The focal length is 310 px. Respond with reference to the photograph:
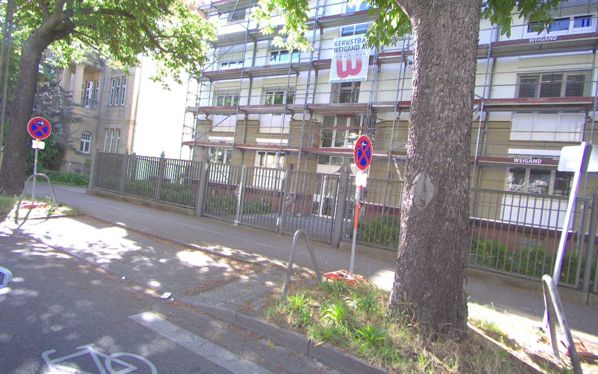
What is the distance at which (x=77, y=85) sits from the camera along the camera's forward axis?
2427 cm

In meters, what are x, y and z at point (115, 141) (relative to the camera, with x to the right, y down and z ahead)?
(-14.71, -4.12, 24.44)

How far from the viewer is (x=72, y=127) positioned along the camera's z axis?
24161mm

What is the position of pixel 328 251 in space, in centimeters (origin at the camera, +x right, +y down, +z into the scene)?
(72, 138, 796)

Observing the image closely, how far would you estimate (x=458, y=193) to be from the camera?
317 centimetres

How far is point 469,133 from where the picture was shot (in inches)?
125

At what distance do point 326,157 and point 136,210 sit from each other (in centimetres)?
976

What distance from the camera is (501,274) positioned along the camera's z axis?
670cm

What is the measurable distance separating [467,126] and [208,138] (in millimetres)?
17975

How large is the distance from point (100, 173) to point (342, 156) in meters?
11.6

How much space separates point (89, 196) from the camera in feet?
46.9

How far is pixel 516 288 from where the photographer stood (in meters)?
6.38

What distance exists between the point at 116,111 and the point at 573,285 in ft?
93.3

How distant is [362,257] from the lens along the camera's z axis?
7638mm

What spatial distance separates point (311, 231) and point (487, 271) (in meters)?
5.47

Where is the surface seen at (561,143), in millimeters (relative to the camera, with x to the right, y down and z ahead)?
(9225, -1766, 10843)

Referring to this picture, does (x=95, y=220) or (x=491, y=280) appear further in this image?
(x=95, y=220)

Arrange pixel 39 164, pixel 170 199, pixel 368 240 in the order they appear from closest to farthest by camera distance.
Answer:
1. pixel 368 240
2. pixel 170 199
3. pixel 39 164

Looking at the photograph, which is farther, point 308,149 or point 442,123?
point 308,149

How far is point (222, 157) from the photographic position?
20558 mm

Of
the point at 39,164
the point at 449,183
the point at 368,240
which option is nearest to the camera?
the point at 449,183

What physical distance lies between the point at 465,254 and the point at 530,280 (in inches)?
184
